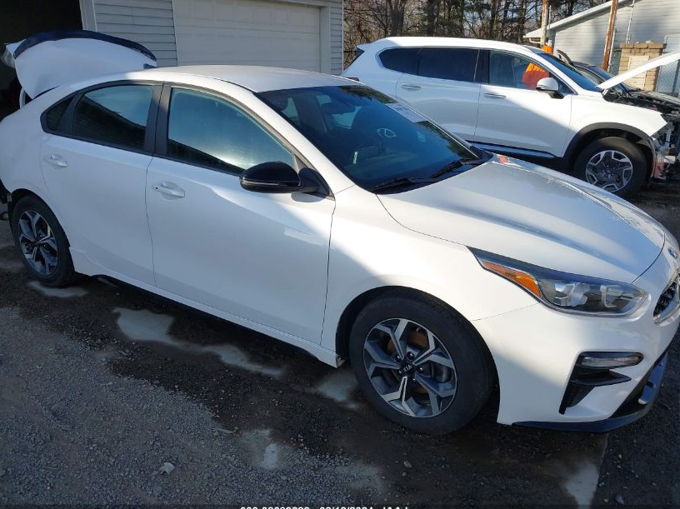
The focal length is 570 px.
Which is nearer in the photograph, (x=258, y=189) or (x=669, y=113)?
(x=258, y=189)

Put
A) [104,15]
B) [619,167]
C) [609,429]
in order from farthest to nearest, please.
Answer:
[104,15], [619,167], [609,429]

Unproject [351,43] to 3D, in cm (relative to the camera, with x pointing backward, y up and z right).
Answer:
(-2827, 1041, 55)

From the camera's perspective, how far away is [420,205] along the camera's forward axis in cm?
273

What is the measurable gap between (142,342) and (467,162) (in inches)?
92.2

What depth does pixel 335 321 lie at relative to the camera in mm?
2845

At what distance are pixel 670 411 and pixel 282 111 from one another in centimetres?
262

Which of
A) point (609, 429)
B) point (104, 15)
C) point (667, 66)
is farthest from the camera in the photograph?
point (667, 66)

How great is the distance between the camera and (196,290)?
3.35 metres

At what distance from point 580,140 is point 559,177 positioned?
3.81 meters

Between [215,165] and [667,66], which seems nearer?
[215,165]

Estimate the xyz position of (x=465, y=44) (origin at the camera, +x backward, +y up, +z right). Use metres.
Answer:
(-7.65, 2.80, 1.67)

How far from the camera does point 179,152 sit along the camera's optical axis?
3318mm

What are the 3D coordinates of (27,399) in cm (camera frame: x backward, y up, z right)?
(-305, -78, -167)

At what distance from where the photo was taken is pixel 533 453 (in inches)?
108

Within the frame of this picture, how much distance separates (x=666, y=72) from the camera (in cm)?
1870

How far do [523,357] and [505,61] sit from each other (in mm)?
5970

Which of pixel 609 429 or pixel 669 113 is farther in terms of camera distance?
pixel 669 113

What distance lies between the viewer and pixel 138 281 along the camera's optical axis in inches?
144

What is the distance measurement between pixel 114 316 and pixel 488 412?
2567 millimetres

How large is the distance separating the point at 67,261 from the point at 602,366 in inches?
139

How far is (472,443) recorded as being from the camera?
279 centimetres

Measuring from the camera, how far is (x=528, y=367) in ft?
7.82
